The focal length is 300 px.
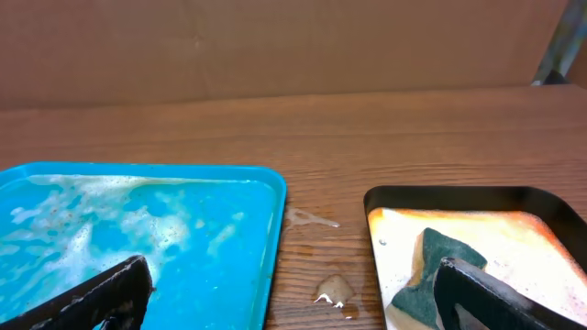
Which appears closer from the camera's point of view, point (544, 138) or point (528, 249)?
point (528, 249)

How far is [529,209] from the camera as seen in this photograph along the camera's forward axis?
30.1 cm

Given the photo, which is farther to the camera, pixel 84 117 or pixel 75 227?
pixel 84 117

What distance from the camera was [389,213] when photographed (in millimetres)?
318

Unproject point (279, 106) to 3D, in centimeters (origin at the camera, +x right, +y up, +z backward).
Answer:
(-2.2, 11.1, -57.9)

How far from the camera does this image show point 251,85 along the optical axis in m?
0.610

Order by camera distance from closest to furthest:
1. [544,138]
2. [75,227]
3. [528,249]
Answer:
[528,249] < [75,227] < [544,138]

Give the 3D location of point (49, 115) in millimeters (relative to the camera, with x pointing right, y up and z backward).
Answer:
(-497, 99, -608)

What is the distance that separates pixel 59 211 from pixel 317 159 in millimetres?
335

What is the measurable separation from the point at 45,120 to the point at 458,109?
0.796 meters

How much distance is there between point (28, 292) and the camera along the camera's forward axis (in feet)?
0.895

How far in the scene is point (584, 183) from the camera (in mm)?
357

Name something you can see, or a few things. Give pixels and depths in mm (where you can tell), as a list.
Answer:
- water drop (335, 289)
- sponge (431, 261): 251 mm

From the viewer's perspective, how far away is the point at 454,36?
0.545 meters

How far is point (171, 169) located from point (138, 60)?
1.003 ft

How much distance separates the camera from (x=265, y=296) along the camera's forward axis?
0.242 m

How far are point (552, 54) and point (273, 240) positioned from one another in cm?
65.0

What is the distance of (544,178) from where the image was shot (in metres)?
0.369
